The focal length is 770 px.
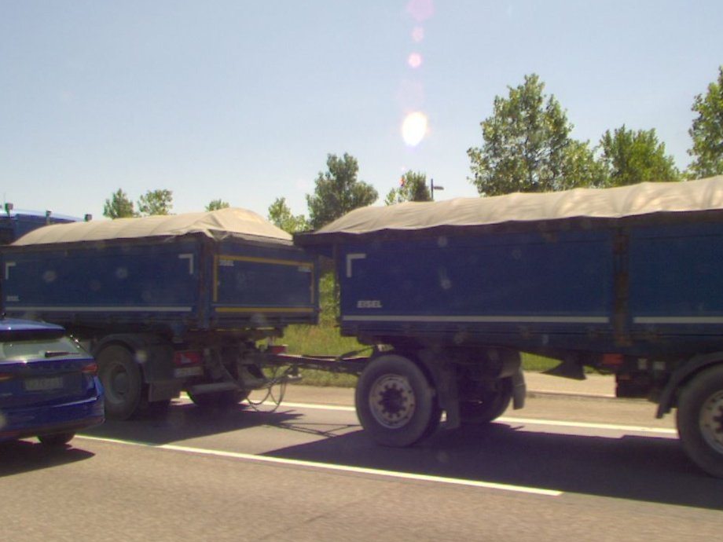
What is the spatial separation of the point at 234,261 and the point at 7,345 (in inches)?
142

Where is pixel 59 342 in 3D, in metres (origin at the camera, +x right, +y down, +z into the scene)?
(-3.10, 0.71, 7.96)

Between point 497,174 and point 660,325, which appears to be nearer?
point 660,325

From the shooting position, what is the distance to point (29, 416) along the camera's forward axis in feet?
23.9

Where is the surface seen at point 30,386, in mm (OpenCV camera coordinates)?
(-3159, 1070, 7402)

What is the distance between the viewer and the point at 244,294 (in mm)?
10687

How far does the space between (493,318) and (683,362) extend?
6.16 feet

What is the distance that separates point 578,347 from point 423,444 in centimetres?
213

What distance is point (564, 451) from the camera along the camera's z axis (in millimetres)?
8255

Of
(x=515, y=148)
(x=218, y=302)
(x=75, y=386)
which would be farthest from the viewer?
(x=515, y=148)

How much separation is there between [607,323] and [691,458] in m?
1.82

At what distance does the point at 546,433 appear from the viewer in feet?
31.6

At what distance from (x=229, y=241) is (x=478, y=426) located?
13.4ft

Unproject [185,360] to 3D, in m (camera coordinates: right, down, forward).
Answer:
(-2.41, 1.19, 10.56)

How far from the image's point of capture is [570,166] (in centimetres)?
3676

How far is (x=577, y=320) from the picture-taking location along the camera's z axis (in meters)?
7.39

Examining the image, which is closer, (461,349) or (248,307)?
(461,349)

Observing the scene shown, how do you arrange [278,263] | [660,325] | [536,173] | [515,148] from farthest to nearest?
[536,173], [515,148], [278,263], [660,325]

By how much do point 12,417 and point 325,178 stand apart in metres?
34.6

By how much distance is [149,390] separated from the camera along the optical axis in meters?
10.8

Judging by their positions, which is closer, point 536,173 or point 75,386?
point 75,386

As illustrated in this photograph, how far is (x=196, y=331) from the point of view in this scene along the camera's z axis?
1145 cm

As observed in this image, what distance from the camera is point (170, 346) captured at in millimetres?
11261
